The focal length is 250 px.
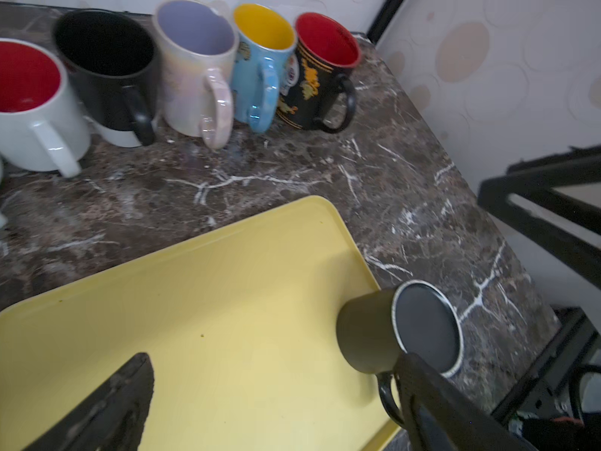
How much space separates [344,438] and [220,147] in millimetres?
333

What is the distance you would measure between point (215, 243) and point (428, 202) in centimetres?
38.8

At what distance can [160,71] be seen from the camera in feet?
0.864

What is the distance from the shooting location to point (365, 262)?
353 mm

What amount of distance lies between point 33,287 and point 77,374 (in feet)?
0.285

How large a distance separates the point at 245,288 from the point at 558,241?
0.813ft

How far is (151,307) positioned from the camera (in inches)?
9.37

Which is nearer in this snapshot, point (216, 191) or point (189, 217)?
point (189, 217)

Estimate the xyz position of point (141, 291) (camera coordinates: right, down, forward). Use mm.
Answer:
(-161, 62, 239)

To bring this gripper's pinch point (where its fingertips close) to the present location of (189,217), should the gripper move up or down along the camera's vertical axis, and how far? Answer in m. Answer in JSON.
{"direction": "up", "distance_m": 0.060}

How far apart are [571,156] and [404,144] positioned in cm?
38.2

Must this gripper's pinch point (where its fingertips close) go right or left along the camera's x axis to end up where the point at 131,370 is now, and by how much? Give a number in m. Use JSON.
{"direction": "left", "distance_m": 0.044}

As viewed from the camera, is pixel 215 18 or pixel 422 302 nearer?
pixel 422 302

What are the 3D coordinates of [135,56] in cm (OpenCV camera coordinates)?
(-18.4, -17.6, 26.3)

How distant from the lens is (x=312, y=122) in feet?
1.366

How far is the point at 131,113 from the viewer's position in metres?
0.226

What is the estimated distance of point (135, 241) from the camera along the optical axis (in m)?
0.258

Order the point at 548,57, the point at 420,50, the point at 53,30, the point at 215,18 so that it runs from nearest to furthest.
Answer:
1. the point at 53,30
2. the point at 215,18
3. the point at 548,57
4. the point at 420,50

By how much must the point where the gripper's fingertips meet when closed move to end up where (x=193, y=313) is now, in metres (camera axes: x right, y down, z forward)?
(-0.101, 0.035, 0.159)

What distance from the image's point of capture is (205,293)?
264mm

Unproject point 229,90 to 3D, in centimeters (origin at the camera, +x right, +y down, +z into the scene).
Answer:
(-7.7, -13.4, 26.3)

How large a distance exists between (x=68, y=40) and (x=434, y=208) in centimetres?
55.0

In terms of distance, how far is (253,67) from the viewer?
30.4 centimetres

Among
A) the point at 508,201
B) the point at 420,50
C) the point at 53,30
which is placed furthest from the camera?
the point at 420,50

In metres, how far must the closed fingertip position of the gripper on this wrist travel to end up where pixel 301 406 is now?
0.209

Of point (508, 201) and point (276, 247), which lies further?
point (276, 247)

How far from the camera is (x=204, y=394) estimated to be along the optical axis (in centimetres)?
23.1
